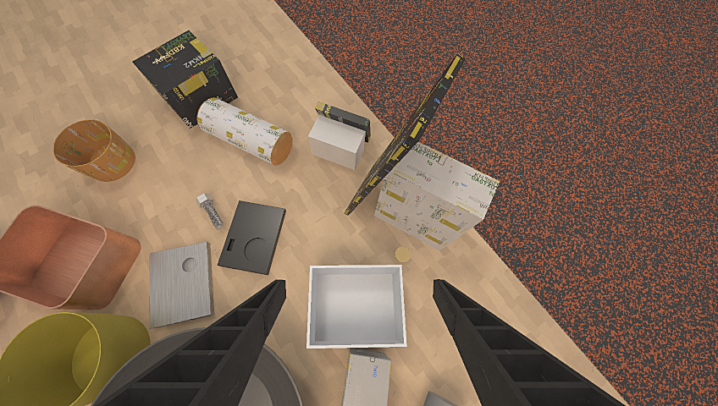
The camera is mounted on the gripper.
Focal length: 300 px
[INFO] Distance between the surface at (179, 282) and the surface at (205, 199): 4 inches
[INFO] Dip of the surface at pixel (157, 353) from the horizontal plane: 72°
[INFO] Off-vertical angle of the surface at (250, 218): 90°
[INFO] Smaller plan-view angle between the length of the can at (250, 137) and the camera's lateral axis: 27°
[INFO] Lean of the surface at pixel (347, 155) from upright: 1°
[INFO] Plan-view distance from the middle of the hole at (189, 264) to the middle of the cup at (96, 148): 8 inches
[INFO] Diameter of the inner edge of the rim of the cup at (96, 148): 3 inches
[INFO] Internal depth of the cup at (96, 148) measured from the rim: 2 inches
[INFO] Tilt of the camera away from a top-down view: 21°
